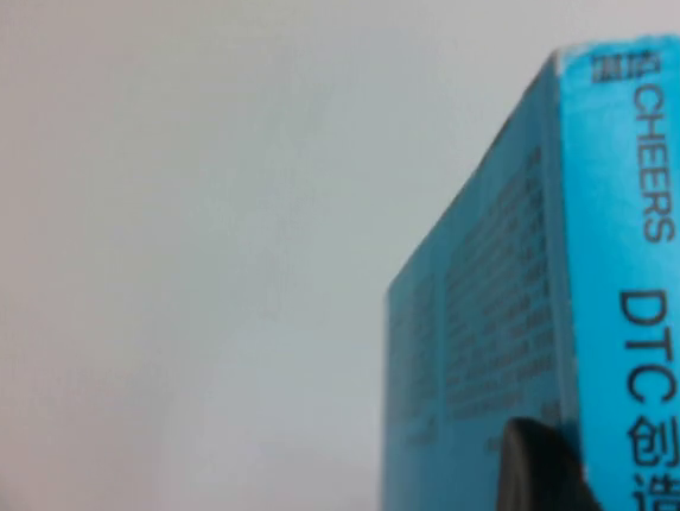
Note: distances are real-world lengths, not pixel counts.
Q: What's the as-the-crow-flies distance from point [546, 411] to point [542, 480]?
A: 26 millimeters
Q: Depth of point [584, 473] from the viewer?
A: 96 millimeters
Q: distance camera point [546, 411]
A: 114 millimeters
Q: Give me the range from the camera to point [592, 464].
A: 97 millimeters
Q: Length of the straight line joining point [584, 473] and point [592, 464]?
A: 2 millimeters
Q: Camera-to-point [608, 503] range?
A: 95 millimeters
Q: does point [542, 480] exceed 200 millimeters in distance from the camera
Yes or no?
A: no
